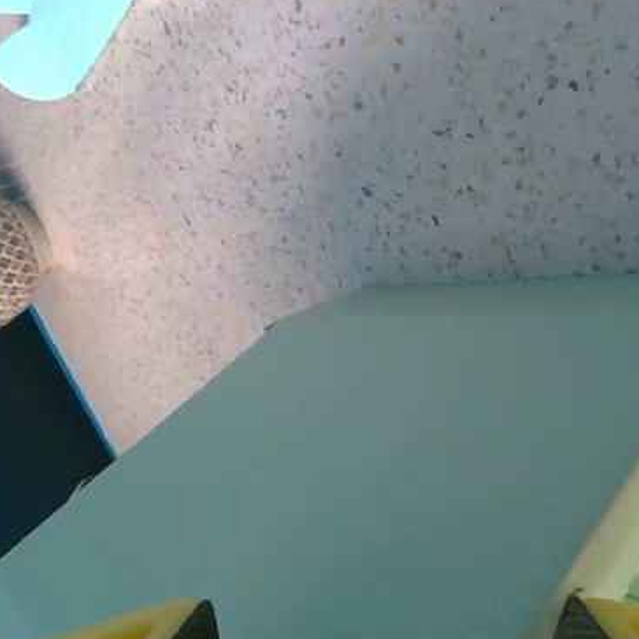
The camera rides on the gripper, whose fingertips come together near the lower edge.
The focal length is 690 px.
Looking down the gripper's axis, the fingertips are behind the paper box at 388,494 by 3.4cm.
